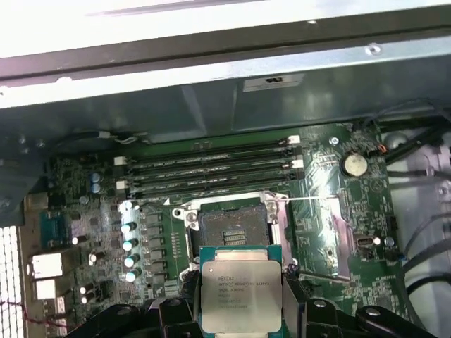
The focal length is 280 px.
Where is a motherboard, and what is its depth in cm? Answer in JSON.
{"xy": [91, 211], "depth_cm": 24.9}
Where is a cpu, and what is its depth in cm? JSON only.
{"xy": [242, 284], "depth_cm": 14.7}
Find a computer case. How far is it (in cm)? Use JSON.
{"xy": [211, 78], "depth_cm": 10.2}
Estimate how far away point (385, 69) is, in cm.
13.2
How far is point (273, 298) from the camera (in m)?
0.145
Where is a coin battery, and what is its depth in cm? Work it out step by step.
Location: (354, 165)
Endpoints: (340, 165), (368, 165)
Span in pixels = 368 - 340 = 28 px
Actual span ~ 2.4 cm
Distance from the camera = focal length * actual span / span in pixels = 280 * 2.4 / 28 = 24.0 cm
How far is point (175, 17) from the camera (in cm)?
28.0
